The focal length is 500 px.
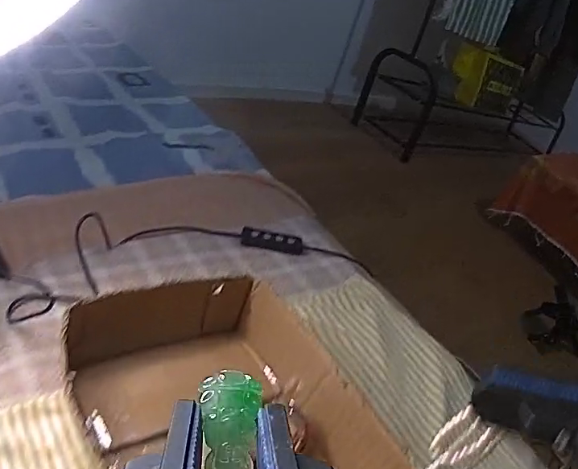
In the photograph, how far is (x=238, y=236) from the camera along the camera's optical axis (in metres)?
0.558

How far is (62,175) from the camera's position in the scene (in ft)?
1.936

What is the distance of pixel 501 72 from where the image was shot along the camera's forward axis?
2.071 meters

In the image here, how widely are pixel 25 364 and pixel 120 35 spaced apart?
1.469 meters

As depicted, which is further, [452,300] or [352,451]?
[452,300]

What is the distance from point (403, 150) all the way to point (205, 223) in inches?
63.12

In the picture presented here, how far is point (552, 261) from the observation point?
156.1 centimetres

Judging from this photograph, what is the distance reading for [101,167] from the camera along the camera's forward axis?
63.0 centimetres

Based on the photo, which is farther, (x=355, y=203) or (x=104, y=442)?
(x=355, y=203)

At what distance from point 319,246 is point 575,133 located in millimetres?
3121

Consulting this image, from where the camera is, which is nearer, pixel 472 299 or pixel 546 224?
pixel 472 299

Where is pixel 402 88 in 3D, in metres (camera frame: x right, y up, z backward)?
(0.462, 0.585, -1.897)

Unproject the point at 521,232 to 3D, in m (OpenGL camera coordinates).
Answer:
(0.834, 0.027, -1.644)

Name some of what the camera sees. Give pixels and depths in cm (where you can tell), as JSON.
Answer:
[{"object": "pale strand", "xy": [446, 456]}, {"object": "open cardboard box", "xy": [329, 380], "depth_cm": 34.9}, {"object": "green carved pendant", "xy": [229, 440], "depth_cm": 11.2}]

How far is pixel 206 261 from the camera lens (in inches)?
19.87

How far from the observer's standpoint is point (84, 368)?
0.341 metres

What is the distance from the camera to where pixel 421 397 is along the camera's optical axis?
431 millimetres

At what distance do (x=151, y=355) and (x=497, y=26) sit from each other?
214.9 centimetres
